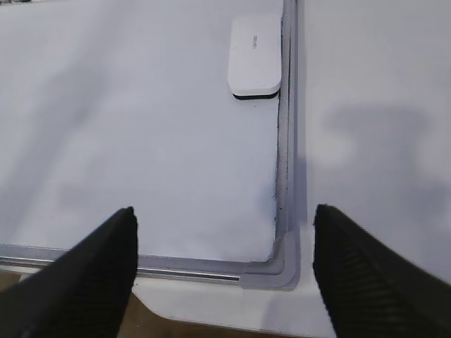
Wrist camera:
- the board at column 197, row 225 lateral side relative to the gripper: left
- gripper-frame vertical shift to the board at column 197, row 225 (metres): down by 0.127
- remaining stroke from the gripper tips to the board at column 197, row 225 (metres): 0.179
